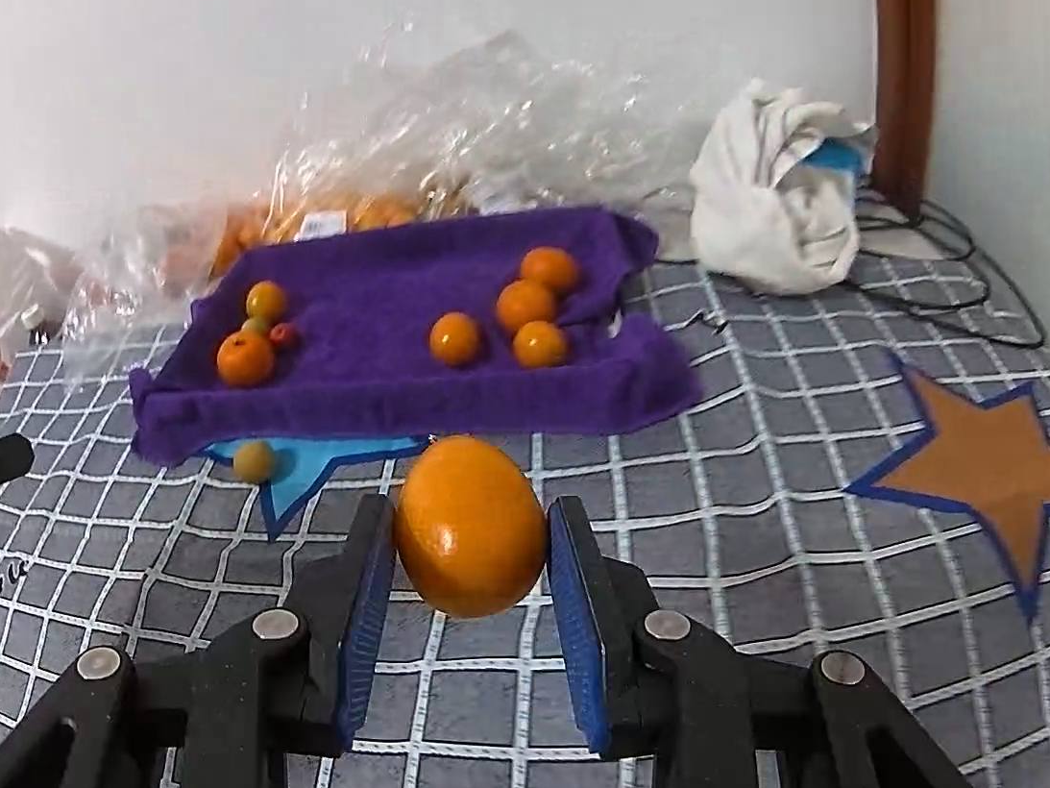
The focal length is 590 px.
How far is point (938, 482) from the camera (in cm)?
23.7
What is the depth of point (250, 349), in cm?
39.7
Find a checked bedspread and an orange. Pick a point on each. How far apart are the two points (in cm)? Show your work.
Checked bedspread: pixel (748, 574), depth ≈ 23.3 cm
Orange: pixel (470, 540), depth ≈ 10.4 cm
Difference across the image ≈ 14.0 cm
Depth difference = 23.3 - 10.4 = 12.9 cm
Distance = sqrt(difference across the image^2 + depth difference^2) = sqrt(14.0^2 + 12.9^2) = 19.0 cm
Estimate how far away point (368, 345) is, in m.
0.42
